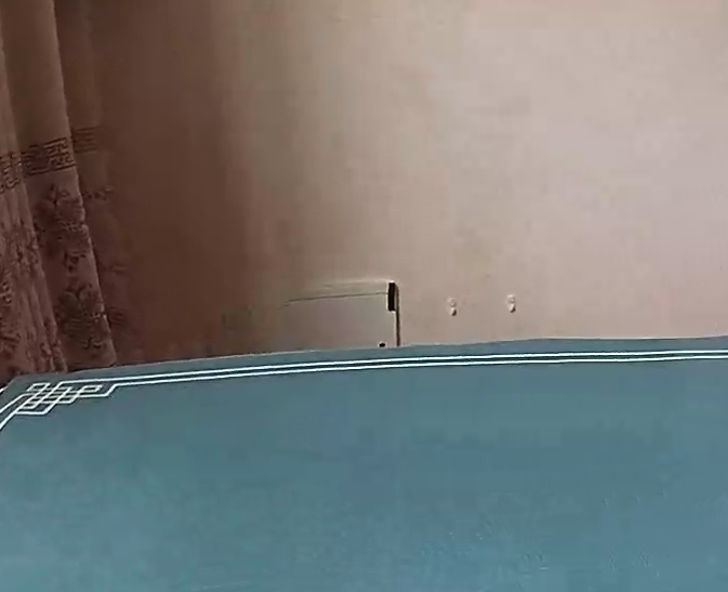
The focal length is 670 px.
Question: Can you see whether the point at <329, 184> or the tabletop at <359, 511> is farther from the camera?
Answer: the point at <329, 184>

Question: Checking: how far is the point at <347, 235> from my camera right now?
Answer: 1.46m

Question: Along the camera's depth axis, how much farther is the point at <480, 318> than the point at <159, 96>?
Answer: 0.22m

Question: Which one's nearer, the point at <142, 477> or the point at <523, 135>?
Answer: the point at <142, 477>

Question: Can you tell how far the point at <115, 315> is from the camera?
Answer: 1.35m

